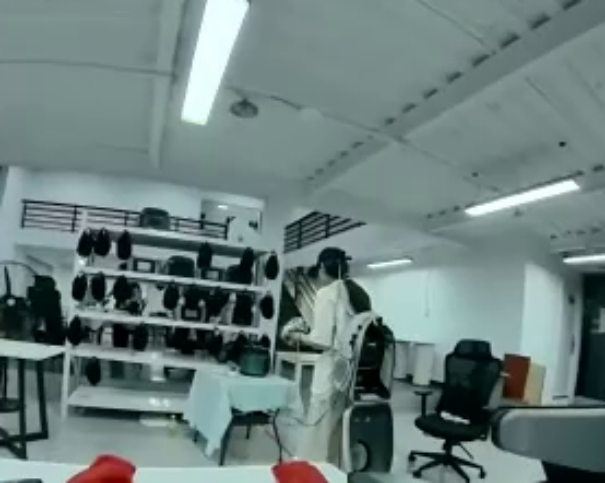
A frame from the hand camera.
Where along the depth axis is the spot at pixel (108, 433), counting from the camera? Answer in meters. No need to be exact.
2.1 metres.
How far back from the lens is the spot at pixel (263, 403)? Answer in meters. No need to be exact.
2.2 metres.
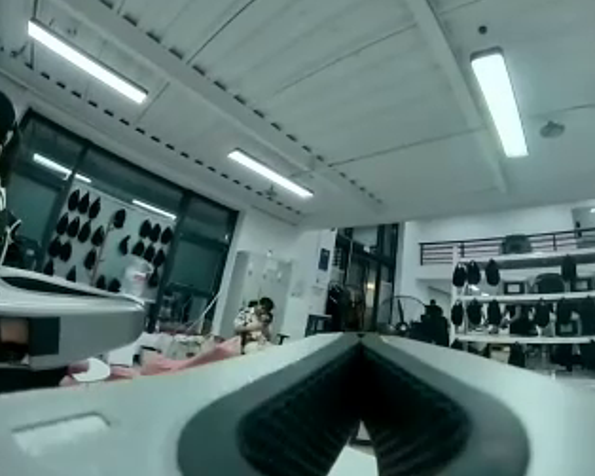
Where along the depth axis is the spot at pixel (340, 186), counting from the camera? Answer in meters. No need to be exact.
3.8 metres.
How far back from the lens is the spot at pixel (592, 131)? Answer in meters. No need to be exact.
1.7 metres.
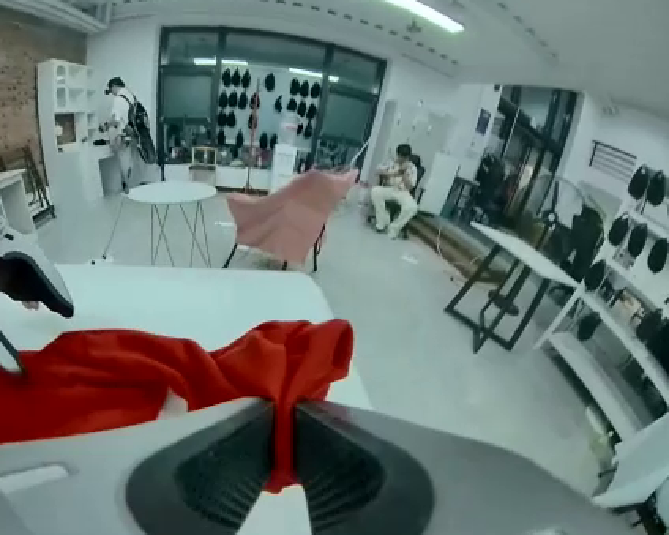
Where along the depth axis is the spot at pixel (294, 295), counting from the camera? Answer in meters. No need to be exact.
0.4 metres.
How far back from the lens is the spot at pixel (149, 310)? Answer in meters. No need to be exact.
0.3 metres.
